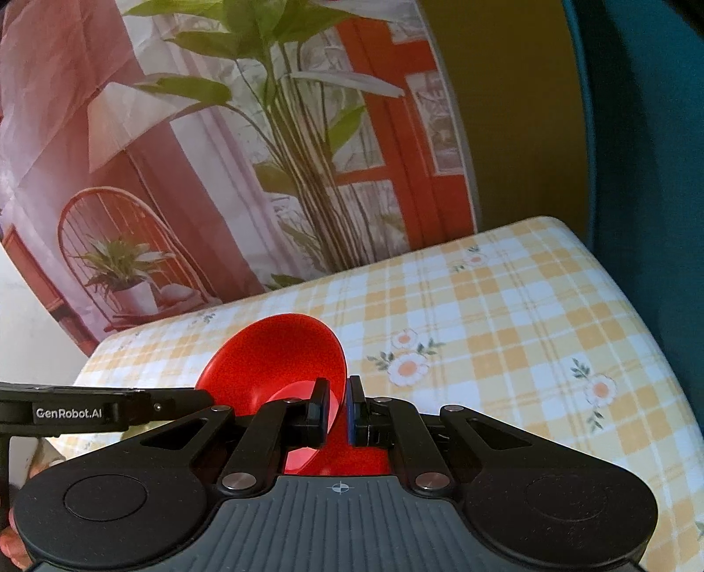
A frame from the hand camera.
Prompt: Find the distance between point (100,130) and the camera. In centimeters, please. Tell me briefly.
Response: The distance between the lens and point (100,130) is 41.8 cm.

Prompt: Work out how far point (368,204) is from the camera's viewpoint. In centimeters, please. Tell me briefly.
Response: From the lens, point (368,204) is about 47.4 cm away.

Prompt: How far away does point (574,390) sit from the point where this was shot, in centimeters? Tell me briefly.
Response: Seen from the camera, point (574,390) lies at a depth of 21.3 cm.

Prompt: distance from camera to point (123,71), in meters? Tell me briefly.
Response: The range from the camera to point (123,71) is 0.347 m.

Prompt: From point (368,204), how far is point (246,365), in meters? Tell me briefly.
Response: Taking depth into account, point (368,204) and point (246,365) are 0.340 m apart.

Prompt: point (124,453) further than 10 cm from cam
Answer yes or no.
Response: No

